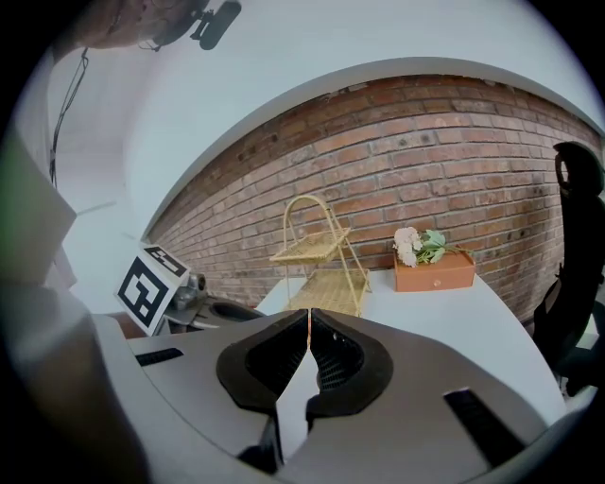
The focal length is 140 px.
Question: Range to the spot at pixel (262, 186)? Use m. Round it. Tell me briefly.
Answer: The spot at pixel (262, 186) has a depth from the camera of 0.59 metres.

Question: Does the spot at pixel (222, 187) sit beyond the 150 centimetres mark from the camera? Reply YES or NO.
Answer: NO.

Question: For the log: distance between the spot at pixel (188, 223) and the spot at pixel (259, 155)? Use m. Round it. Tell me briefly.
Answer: From the spot at pixel (188, 223) to the spot at pixel (259, 155) it is 0.82 metres.

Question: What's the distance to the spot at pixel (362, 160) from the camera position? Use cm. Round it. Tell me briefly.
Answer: The range from the camera to the spot at pixel (362, 160) is 44 centimetres.

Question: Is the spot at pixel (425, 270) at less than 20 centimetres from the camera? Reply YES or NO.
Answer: NO.

